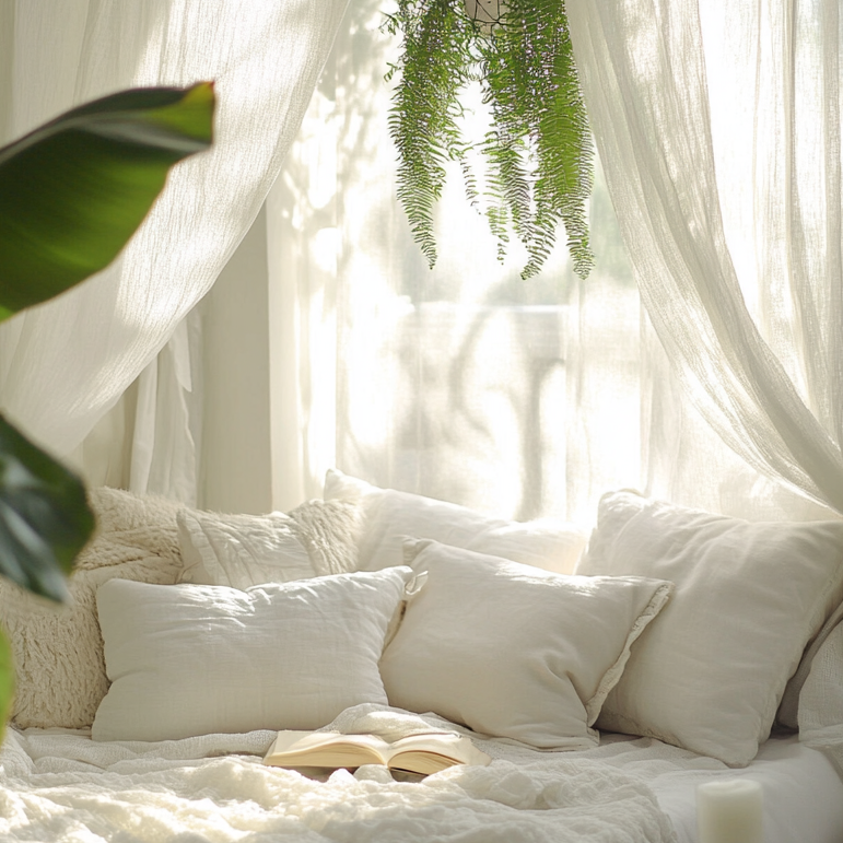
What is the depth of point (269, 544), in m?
2.97
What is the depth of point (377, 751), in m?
2.37
